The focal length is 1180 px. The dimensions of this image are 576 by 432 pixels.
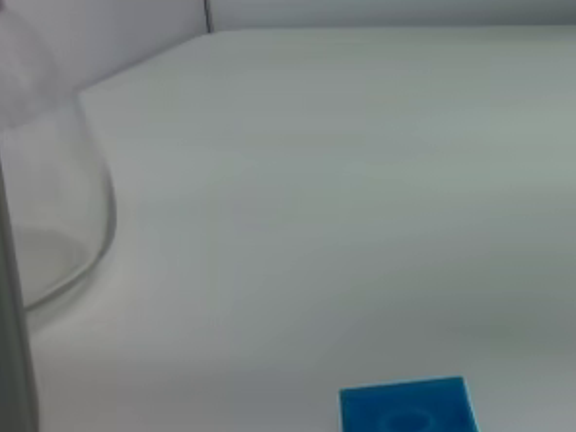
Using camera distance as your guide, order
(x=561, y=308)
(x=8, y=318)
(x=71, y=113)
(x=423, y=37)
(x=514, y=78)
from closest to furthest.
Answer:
(x=8, y=318), (x=561, y=308), (x=71, y=113), (x=514, y=78), (x=423, y=37)

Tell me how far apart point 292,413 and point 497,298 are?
0.084 metres

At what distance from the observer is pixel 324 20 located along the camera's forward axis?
2.575ft

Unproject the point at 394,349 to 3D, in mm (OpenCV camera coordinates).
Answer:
(31, 39, 346)

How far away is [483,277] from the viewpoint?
0.385 meters

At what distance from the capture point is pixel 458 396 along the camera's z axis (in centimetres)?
29.2

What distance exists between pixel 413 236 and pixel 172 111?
24.0 cm

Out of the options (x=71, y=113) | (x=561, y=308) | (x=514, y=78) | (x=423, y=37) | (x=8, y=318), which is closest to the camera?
(x=8, y=318)

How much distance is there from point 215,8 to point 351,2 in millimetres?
98

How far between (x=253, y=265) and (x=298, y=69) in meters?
0.284

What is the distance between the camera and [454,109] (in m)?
0.568

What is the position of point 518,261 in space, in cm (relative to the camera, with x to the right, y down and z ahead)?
(7.7, 1.5, 39.3)

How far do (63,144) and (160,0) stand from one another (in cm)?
35.2

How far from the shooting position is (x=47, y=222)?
43.1cm

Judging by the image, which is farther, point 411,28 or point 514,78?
point 411,28

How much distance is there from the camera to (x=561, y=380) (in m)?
0.317

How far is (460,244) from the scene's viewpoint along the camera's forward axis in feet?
1.350

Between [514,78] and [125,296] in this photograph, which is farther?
[514,78]

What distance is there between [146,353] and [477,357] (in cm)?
10.1

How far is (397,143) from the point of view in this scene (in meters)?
0.530

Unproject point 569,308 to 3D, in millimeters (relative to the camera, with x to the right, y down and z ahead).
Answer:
(85, 28, 356)

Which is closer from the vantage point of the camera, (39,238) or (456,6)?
(39,238)

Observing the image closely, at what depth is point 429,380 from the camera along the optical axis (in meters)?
0.327
